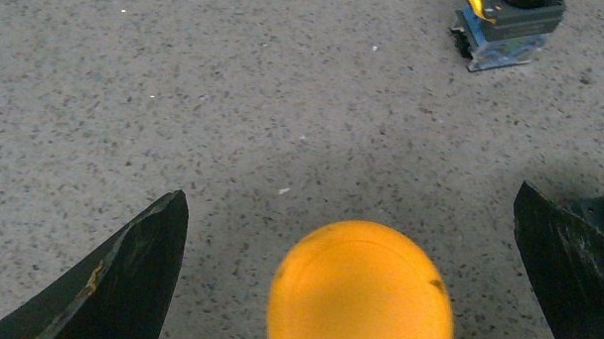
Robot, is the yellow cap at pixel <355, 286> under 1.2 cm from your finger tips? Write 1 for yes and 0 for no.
0
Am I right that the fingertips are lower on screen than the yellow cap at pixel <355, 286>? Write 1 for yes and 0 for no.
0
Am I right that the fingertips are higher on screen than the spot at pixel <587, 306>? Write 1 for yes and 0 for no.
1
